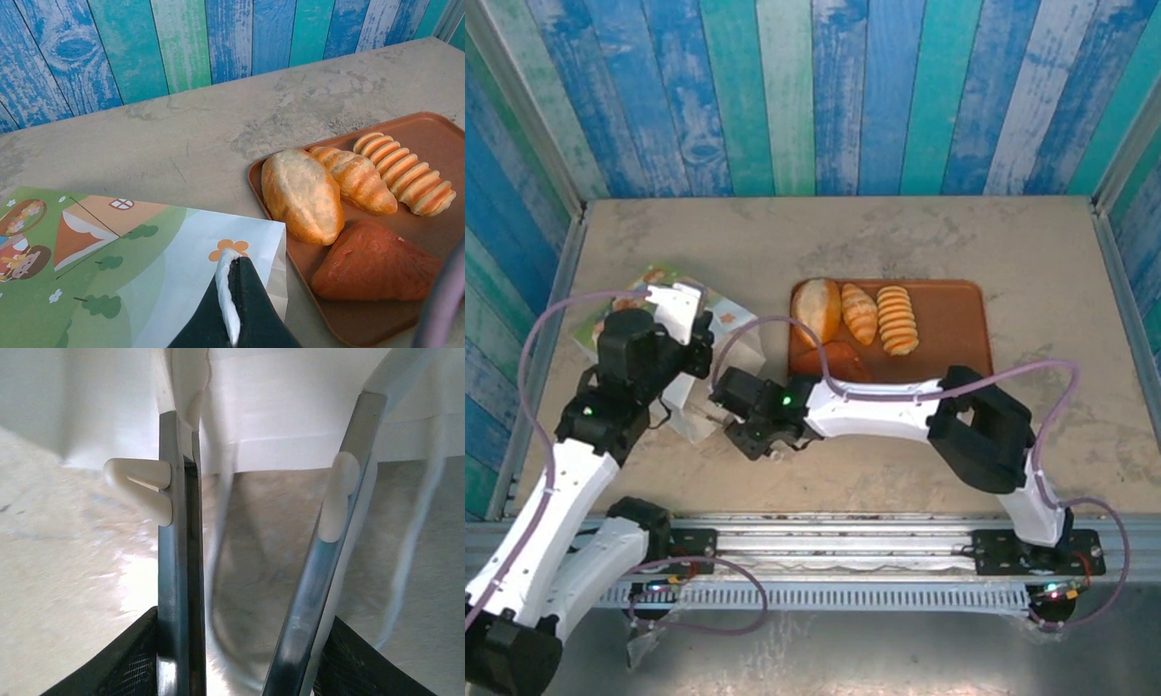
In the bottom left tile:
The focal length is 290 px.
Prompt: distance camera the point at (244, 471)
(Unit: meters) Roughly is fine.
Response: Roughly 0.13 meters from the viewpoint.

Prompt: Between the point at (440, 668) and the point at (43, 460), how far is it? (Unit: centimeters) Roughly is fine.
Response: approx 20 centimeters

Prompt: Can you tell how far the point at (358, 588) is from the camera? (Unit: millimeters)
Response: Close to 121 millimeters.

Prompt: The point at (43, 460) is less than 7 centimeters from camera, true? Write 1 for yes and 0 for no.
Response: 0

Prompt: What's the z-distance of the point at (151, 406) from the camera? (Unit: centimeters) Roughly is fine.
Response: I'd estimate 13 centimeters.

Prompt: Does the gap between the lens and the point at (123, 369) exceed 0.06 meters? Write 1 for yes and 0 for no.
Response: 1

